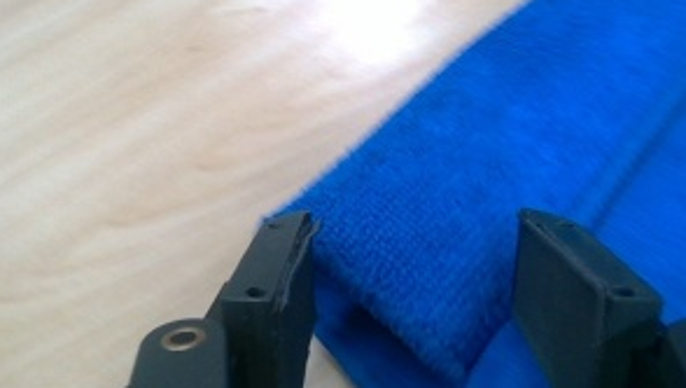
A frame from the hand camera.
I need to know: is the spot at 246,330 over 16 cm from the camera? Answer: nope
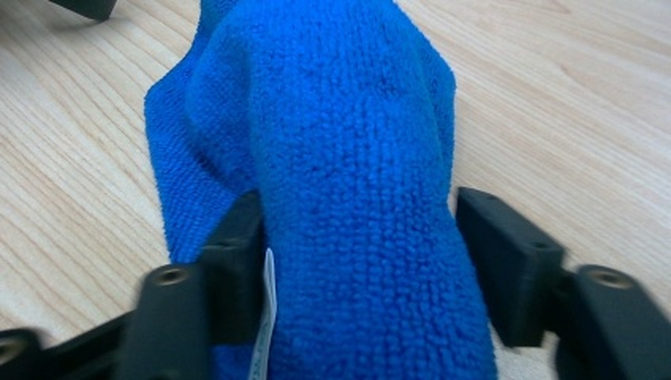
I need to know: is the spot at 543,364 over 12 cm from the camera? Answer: nope
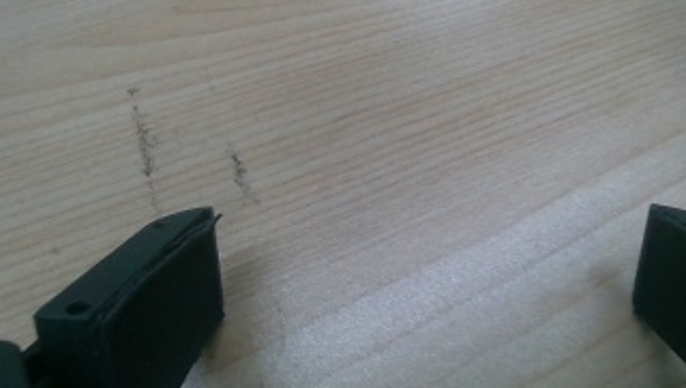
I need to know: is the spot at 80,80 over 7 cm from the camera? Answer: yep
